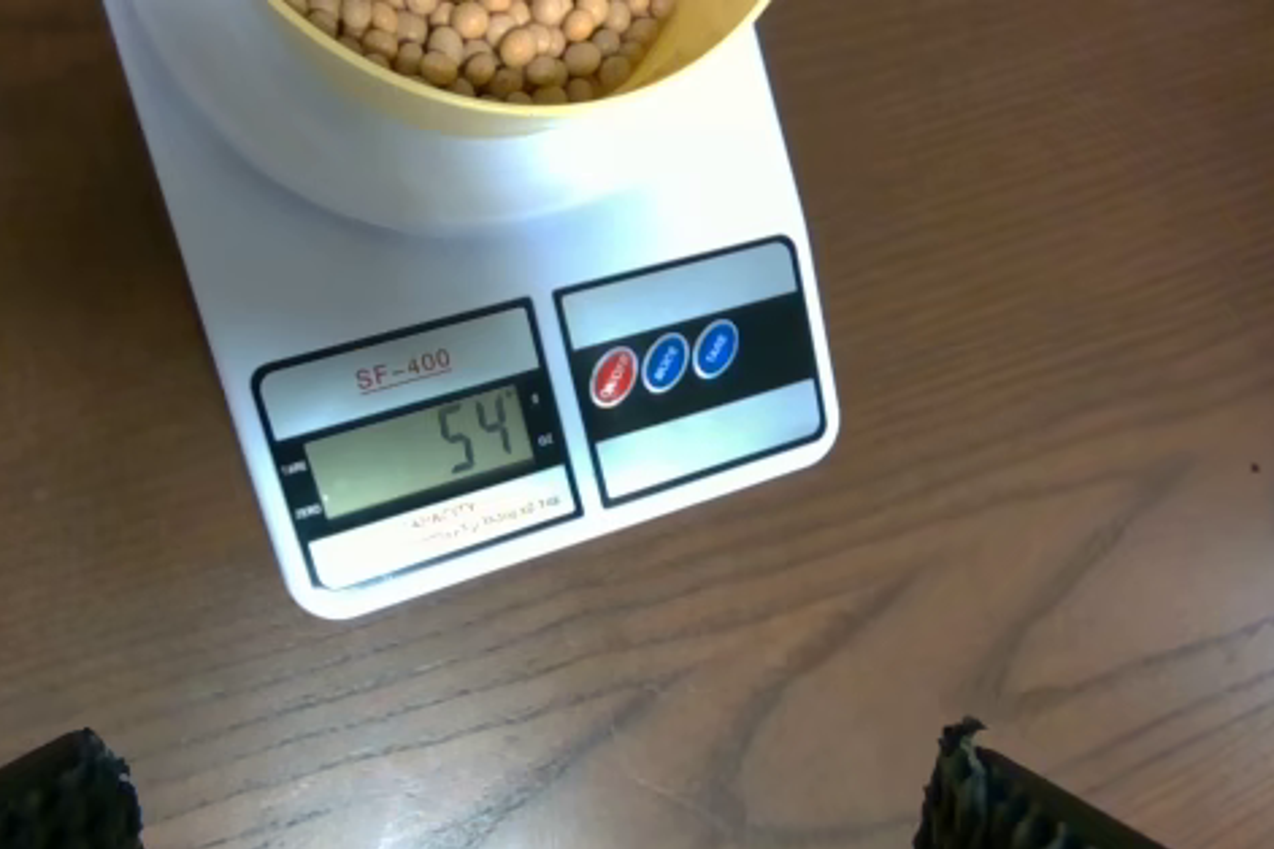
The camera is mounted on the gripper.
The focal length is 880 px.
depth order the pale yellow bowl at pixel (404, 106) vs the display at pixel (385, 461) - farther = The display.
the display at pixel (385, 461) real width = 18 mm.
the display at pixel (385, 461) size along longest axis = 51 mm.
measured depth of the scale at pixel (512, 312) = 209 mm.
